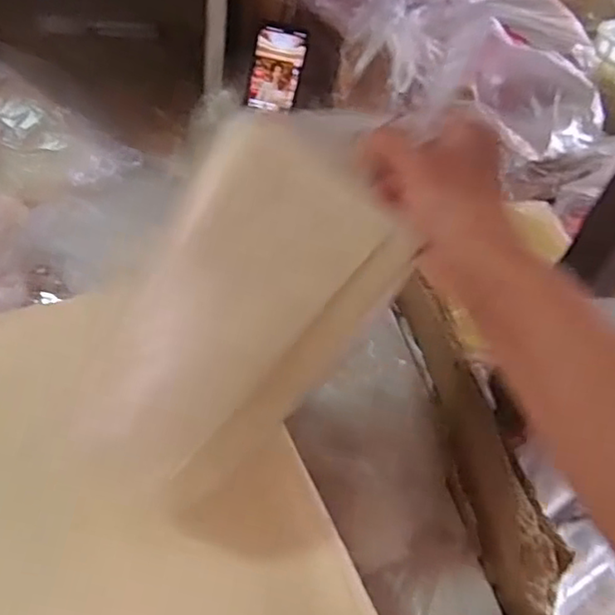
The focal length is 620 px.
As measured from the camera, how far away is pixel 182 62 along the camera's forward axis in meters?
1.219

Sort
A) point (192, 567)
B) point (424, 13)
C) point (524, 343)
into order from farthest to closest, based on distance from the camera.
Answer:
1. point (424, 13)
2. point (192, 567)
3. point (524, 343)

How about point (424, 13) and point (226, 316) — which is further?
point (424, 13)

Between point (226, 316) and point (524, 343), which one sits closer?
point (524, 343)

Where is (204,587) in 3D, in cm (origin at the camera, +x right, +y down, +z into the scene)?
(-8.5, 22.3, 48.0)

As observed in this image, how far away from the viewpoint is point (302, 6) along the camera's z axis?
950 mm

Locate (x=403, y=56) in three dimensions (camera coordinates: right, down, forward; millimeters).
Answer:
(120, -333, 861)

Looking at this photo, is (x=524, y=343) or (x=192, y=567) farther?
(x=192, y=567)

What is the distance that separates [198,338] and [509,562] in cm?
35.3

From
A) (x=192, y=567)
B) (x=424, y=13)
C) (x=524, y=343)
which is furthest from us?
(x=424, y=13)

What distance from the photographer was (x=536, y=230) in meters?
0.739

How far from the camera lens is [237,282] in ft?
1.191

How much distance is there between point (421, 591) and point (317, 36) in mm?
786

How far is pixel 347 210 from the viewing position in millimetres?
350

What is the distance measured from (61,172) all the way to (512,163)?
0.568 meters

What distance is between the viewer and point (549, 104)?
36.55 inches

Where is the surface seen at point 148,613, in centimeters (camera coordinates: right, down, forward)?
(-12.6, 23.9, 46.3)

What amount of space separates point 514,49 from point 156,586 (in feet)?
2.710

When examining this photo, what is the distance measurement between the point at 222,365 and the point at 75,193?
51.3cm

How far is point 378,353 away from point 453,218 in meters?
0.372

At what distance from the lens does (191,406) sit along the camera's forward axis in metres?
0.396

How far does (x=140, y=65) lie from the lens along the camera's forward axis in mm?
1218

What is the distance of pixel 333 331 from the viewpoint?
0.374m
